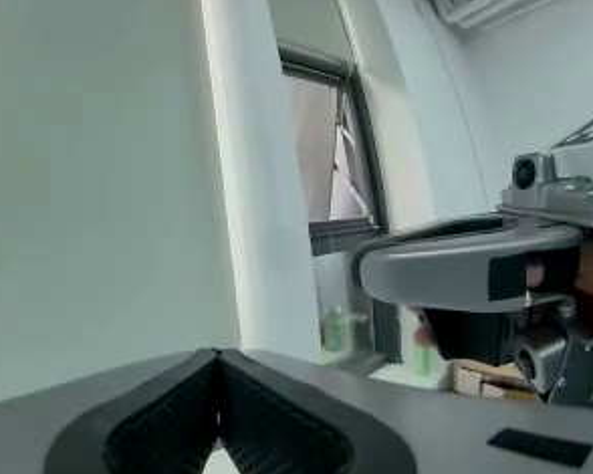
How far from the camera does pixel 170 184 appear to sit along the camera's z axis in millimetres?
737

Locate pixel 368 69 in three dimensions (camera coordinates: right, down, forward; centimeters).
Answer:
(37.8, -79.5, 138.0)

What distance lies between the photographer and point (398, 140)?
1339 millimetres

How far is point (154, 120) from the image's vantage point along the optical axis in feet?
2.33

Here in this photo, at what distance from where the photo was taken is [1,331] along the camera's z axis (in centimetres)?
46.1

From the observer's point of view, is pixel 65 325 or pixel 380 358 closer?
pixel 65 325

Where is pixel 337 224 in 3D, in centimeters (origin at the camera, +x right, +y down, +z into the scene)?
(16.8, -4.8, 126.0)

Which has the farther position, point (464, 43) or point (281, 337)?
point (464, 43)

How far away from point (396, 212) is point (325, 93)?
2.213 ft

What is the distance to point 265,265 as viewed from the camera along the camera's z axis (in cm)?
76.5

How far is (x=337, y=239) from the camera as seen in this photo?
4.125 ft

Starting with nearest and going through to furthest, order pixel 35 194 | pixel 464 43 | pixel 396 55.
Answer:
pixel 35 194 → pixel 396 55 → pixel 464 43

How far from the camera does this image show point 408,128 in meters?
1.30

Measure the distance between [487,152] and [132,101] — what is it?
2.16 meters

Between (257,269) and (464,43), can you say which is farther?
(464,43)

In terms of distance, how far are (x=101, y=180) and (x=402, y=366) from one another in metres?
1.45

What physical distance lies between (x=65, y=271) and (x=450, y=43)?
259.0cm

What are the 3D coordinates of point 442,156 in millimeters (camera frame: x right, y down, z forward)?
(702, -363, 1413)

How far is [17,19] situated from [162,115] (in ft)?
1.65

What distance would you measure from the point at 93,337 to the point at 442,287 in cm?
73.8

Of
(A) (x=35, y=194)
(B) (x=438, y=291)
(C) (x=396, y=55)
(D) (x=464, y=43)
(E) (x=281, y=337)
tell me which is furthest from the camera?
(D) (x=464, y=43)

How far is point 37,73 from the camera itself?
50.8 centimetres

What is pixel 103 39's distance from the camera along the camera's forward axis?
615mm
